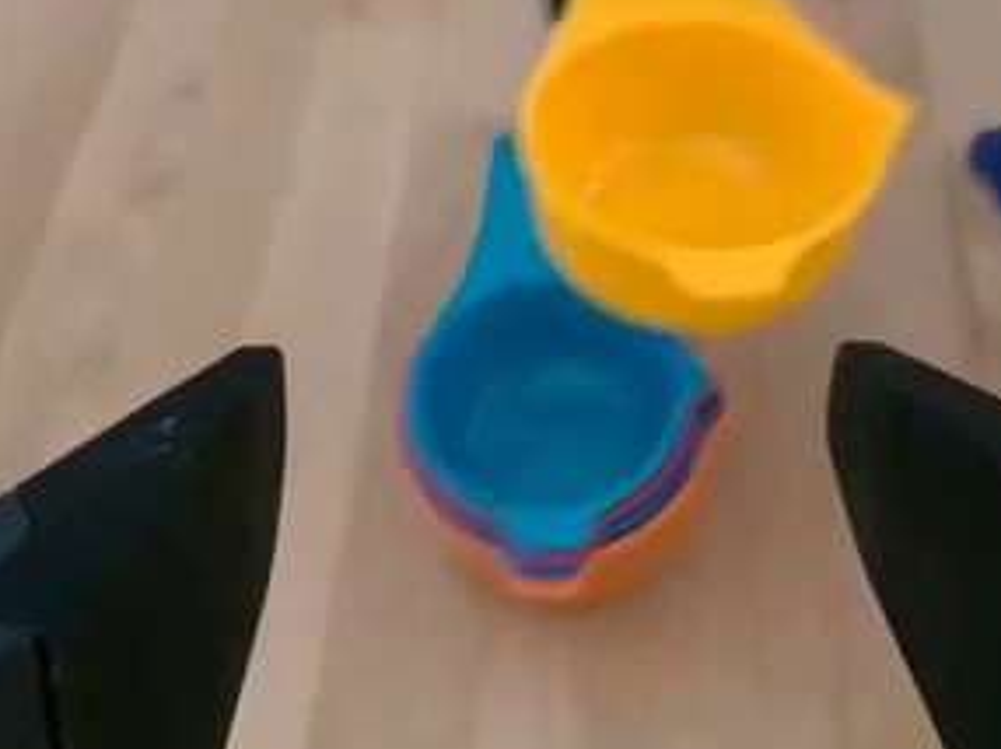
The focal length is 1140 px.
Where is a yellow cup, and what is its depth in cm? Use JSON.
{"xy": [712, 131], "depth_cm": 22.9}
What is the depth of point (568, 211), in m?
0.199
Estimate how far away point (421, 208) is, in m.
0.414
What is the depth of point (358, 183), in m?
0.426
